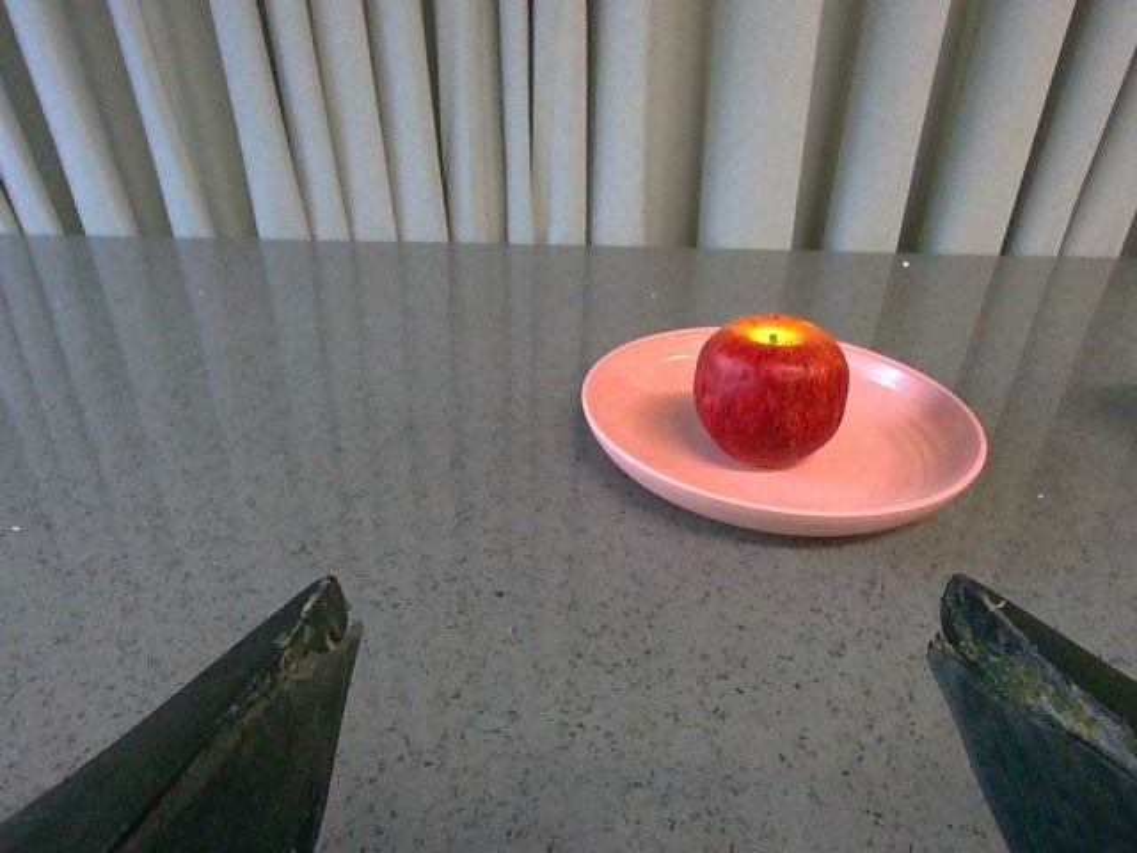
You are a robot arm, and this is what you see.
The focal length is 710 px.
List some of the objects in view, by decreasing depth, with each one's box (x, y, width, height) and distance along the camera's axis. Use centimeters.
- white curtain: [0, 0, 1137, 256], 66.7 cm
- pink plate: [581, 327, 405, 210], 35.9 cm
- red apple: [693, 313, 156, 156], 30.9 cm

